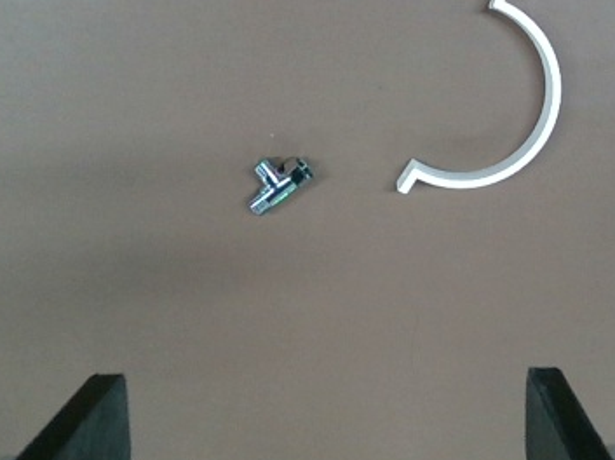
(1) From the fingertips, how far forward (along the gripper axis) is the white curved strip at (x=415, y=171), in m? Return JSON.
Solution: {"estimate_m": 0.401}
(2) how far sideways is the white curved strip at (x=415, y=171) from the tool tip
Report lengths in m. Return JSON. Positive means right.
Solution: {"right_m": 0.045}
